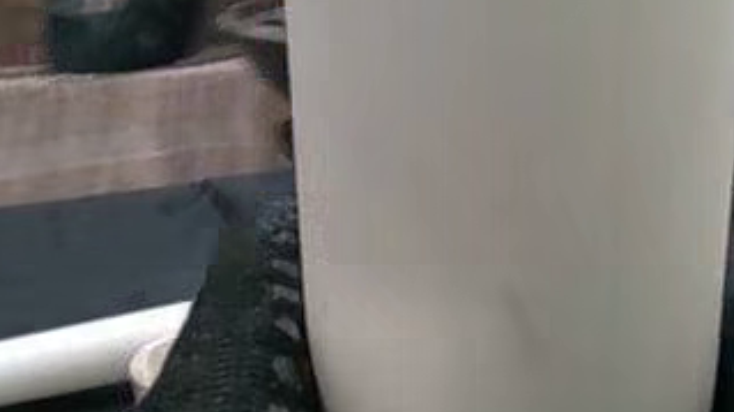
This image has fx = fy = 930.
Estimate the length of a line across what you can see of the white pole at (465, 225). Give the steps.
Real span ≈ 2.9 cm
Opposite edges: (302, 225), (723, 225)
Span in the image = 723 − 302 = 421 px
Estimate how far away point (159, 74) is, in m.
1.13
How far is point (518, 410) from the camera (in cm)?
6.0
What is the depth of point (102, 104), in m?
1.11
